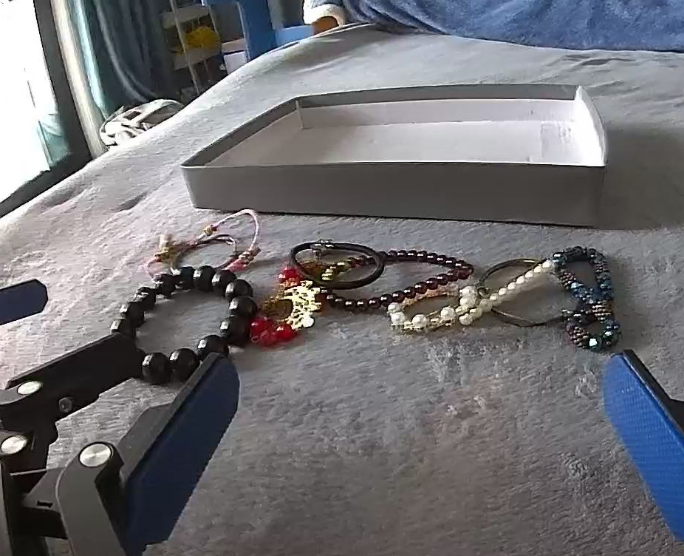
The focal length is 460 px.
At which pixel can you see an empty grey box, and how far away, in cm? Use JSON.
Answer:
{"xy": [393, 185], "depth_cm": 25.7}

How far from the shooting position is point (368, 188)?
26.5 cm

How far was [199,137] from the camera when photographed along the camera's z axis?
0.508 metres

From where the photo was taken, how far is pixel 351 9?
100.9 cm

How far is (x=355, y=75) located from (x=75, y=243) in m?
0.492

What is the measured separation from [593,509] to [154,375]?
180mm

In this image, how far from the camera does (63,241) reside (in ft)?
1.146

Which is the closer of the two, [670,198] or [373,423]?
[373,423]

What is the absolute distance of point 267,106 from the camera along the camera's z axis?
583 millimetres

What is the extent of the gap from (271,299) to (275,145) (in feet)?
0.805

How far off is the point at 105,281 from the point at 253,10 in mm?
1964

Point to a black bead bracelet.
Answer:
(186, 315)

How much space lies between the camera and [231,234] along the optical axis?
0.305 metres

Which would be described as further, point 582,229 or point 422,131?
point 422,131

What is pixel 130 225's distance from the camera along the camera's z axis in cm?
35.3

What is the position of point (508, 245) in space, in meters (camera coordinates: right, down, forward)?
(0.088, -0.017, 0.230)

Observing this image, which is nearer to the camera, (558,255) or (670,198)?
(558,255)

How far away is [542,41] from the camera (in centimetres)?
82.5

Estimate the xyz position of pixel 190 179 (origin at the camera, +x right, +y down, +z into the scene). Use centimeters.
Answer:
(-11.5, -7.0, 32.2)
